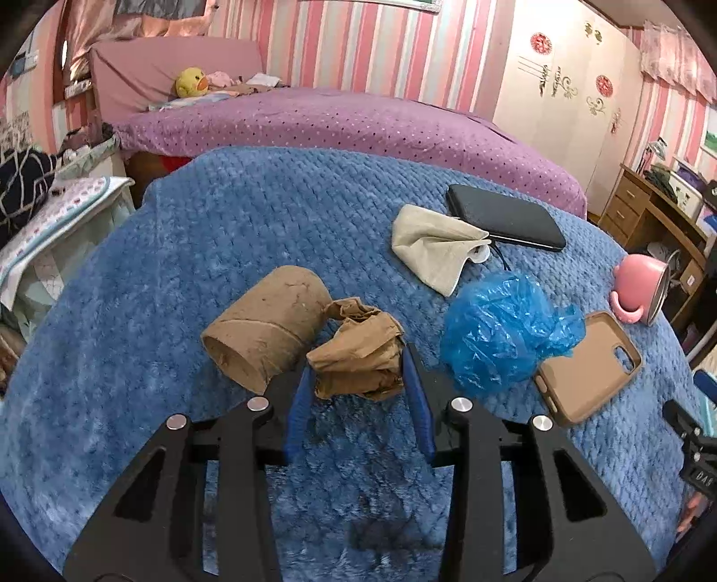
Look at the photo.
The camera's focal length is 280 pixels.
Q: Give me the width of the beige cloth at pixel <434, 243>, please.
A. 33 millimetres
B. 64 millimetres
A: B
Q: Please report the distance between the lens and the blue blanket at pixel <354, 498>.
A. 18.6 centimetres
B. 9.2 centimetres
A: B
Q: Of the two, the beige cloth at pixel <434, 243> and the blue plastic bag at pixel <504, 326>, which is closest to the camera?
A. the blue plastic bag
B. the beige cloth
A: A
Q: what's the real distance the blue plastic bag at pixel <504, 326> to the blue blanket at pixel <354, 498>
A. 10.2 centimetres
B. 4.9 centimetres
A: A
